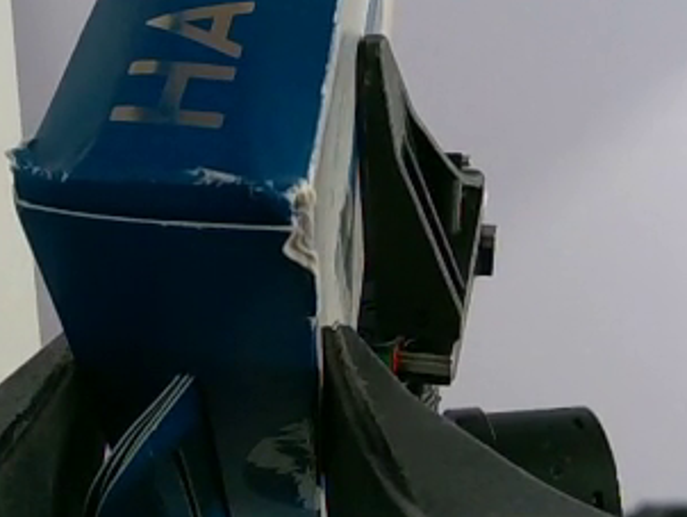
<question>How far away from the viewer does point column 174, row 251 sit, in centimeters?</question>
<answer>10.2</answer>
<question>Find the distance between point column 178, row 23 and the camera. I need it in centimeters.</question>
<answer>11.5</answer>
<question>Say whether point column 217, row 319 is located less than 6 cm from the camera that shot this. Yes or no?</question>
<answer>no</answer>
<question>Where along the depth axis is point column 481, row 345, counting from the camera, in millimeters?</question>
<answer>888</answer>
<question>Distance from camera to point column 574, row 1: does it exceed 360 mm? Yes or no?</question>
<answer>yes</answer>
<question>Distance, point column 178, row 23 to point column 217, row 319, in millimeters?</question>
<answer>39</answer>
